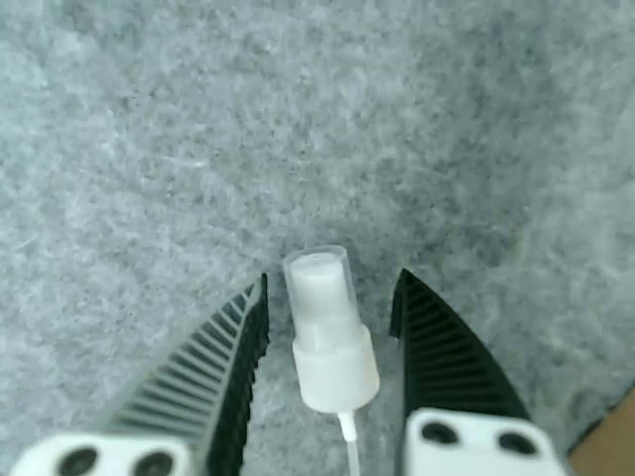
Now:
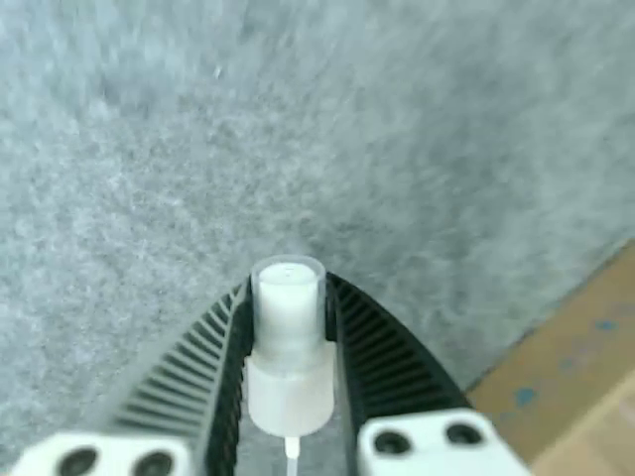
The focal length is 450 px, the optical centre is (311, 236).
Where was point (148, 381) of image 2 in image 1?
on the gripper
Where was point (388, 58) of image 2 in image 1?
out of view
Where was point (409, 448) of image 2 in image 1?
on the gripper
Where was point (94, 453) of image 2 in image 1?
on the gripper
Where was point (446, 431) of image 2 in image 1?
on the gripper
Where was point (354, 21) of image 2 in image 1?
out of view
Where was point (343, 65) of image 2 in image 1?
out of view
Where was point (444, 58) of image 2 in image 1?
out of view
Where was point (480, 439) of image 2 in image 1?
on the gripper
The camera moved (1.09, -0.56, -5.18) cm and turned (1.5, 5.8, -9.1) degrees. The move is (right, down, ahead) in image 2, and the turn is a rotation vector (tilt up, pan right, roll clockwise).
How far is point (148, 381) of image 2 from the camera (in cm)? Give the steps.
Same point in image 1: it moves with the camera, so can't triangulate
Estimated depth ≈ 8.9 cm
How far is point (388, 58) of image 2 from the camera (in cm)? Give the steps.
Same point in image 1: out of view, so can't triangulate
Estimated depth ≈ 15.4 cm
